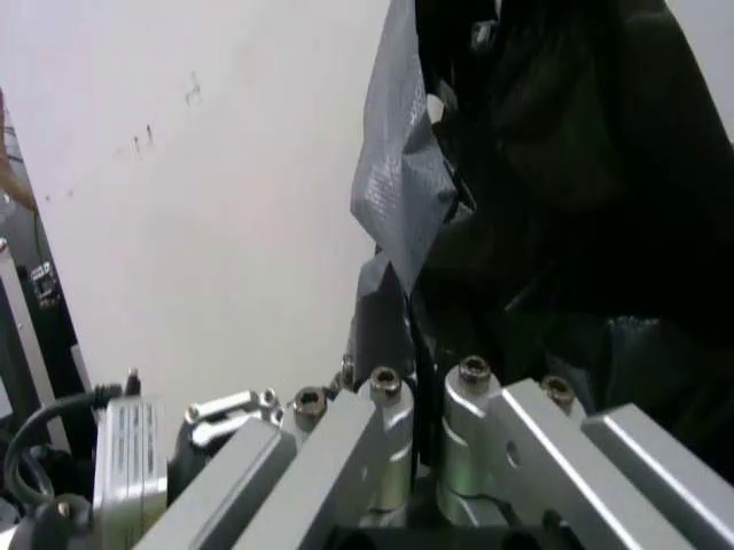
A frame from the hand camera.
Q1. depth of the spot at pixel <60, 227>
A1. about 636 millimetres

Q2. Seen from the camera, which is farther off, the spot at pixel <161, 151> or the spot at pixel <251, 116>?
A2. the spot at pixel <161, 151>

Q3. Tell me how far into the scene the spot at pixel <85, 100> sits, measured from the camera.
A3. about 542 millimetres

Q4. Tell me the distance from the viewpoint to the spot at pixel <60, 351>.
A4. about 1037 millimetres

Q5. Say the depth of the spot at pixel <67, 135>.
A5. about 579 millimetres

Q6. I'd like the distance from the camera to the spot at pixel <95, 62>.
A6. about 518 millimetres

